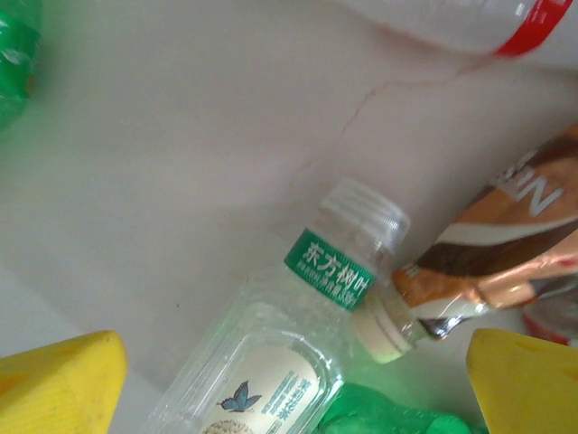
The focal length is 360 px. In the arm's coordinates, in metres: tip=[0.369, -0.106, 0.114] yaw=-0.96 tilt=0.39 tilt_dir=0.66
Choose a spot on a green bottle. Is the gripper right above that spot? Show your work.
Green bottle: at (359, 410)
Going straight down, the gripper lands at: (297, 293)
Offset right in the picture ≈ 0.027 m
Offset up in the picture ≈ -0.059 m
Picture right, in the arm's axes = (cos(yaw), sin(yaw)) = (cos(-0.96), sin(-0.96)) = (0.574, -0.819)
Picture up, in the arm's axes = (-sin(yaw), cos(yaw)) = (0.819, 0.574)
Move = offset right * picture right + offset up * picture up = 0.027 * (0.574, -0.819) + (-0.059) * (0.819, 0.574) = (-0.033, -0.056) m
New position = tip + move = (0.369, -0.106) + (-0.033, -0.056) = (0.336, -0.162) m
Distance to move = sqrt((-0.033)^2 + (-0.056)^2) = 0.065 m
Lined up (within 0.02 m)? 0.065 >= 0.02, so no
